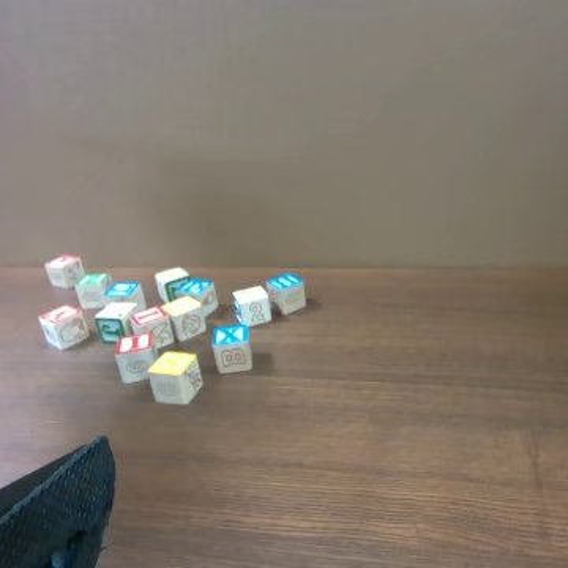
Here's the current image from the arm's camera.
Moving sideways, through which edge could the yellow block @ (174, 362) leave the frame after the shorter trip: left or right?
left

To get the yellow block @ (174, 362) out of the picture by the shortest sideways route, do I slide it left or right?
left

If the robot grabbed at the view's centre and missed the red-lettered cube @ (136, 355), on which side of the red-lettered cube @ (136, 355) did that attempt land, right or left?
right

